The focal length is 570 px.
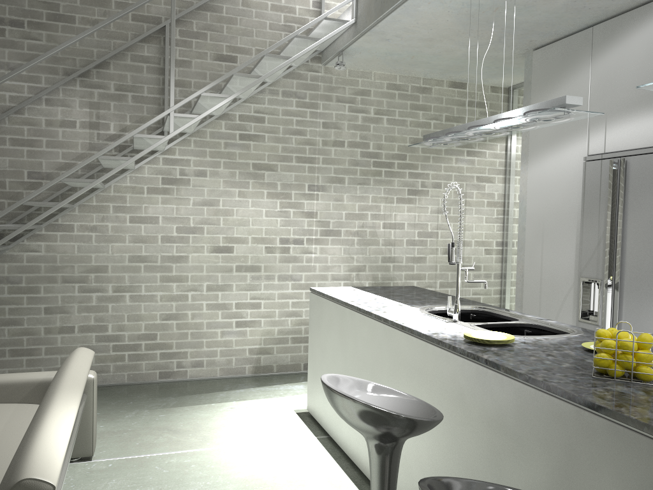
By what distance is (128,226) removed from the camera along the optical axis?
497 centimetres

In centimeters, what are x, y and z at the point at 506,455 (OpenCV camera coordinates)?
(65, 77, 205)

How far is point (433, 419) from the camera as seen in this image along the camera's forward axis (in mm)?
1894

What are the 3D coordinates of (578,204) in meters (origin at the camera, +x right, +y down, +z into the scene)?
(1.91, -0.31, 4.29)

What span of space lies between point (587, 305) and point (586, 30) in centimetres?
205

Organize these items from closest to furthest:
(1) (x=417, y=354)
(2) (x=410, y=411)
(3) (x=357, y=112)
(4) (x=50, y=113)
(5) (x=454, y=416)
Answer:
(2) (x=410, y=411), (5) (x=454, y=416), (1) (x=417, y=354), (4) (x=50, y=113), (3) (x=357, y=112)

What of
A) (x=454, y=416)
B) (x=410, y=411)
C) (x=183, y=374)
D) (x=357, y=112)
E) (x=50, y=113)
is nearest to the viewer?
(x=410, y=411)

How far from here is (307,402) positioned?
4.41m

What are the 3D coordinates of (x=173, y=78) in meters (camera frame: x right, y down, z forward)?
(-1.12, -1.22, 4.15)

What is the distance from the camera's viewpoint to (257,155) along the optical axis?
5302mm

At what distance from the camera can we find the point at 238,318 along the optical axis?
532cm

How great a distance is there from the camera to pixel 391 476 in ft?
6.61

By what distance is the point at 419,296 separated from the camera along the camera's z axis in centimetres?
396

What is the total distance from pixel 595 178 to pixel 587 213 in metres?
0.26

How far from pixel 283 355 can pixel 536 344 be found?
132 inches

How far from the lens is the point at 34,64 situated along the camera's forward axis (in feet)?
12.7

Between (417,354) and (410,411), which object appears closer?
(410,411)

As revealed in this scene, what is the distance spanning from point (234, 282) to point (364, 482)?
2522mm

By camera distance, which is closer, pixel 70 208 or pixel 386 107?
pixel 70 208

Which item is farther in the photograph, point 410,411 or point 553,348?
point 553,348

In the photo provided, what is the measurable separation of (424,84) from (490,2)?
6.58 feet

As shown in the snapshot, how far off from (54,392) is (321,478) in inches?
62.2

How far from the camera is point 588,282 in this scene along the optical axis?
4.21 metres
